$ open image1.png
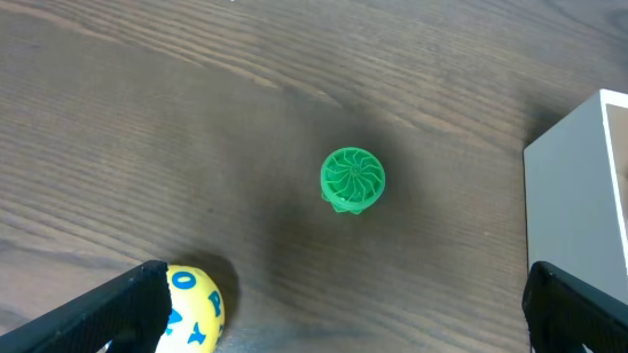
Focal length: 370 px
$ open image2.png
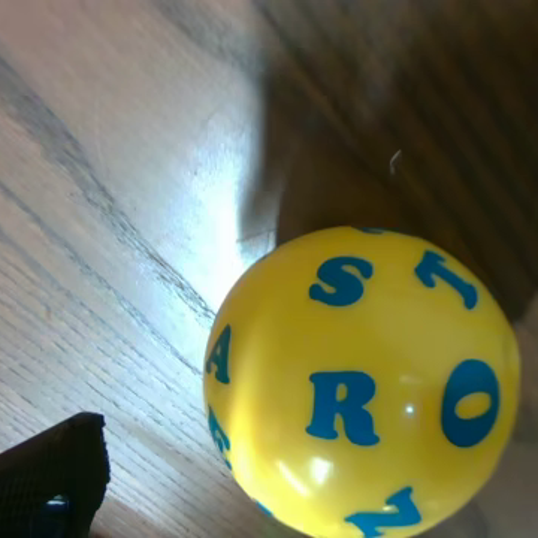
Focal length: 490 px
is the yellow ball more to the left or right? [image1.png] Left
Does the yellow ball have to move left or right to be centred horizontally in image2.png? Left
